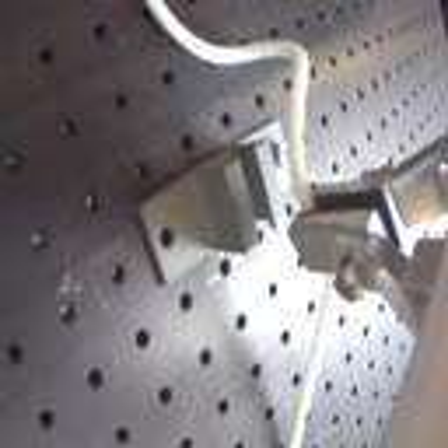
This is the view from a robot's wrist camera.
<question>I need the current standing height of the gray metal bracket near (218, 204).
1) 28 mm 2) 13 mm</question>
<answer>1</answer>
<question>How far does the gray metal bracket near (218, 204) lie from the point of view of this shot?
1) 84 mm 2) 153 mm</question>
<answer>2</answer>
